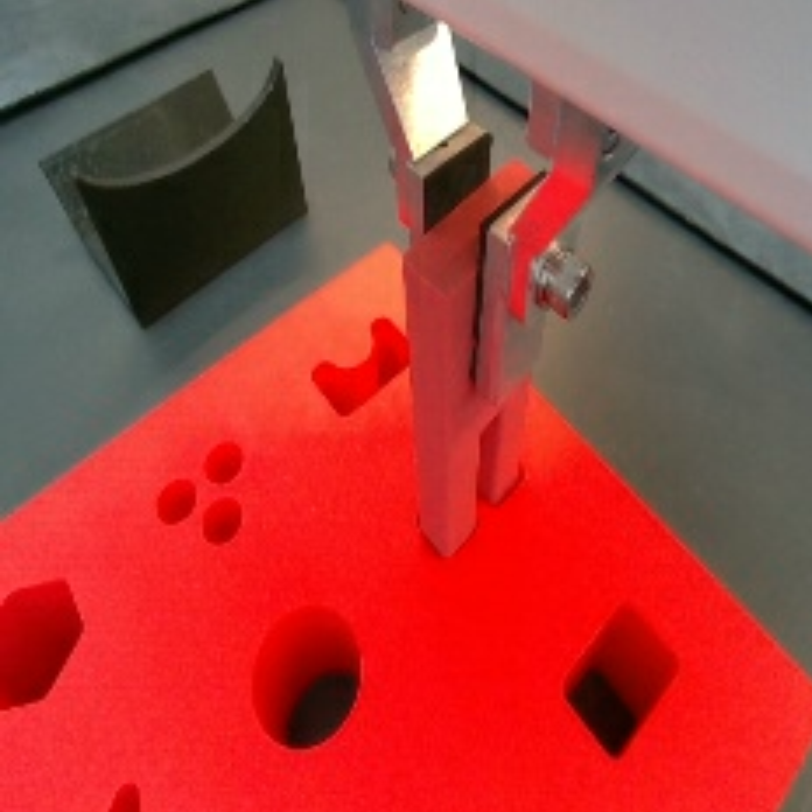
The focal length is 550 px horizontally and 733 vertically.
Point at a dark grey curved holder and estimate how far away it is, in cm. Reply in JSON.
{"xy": [173, 194], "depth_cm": 28.8}
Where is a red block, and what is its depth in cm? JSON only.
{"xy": [565, 701], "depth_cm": 17.2}
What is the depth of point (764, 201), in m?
0.064
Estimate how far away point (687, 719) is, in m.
0.169
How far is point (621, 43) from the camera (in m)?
0.067
